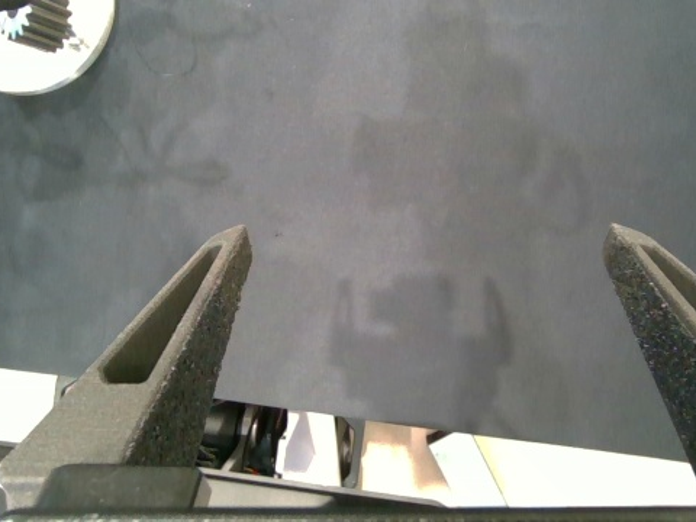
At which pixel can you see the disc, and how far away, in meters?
[21, 52], 0.365 meters

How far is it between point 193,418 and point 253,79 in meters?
0.309

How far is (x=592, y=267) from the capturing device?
319 millimetres

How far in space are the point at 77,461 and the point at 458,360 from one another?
0.291m

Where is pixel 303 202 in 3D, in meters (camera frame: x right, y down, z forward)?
(-0.031, -0.042, 0.345)

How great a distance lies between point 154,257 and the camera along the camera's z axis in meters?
0.359

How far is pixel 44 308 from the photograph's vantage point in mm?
369

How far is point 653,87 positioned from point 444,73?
0.147 metres

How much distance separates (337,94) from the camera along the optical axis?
1.121ft

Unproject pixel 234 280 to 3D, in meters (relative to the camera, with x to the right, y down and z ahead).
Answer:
(-0.028, 0.005, 0.117)

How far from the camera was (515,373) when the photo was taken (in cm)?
32.6

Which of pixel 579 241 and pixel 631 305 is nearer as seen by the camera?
pixel 631 305

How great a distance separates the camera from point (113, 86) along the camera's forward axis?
1.190ft

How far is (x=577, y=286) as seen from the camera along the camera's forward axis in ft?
1.051

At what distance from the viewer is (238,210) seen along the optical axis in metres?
0.351

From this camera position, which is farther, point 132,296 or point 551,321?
point 132,296

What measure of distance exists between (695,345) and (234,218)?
309 millimetres
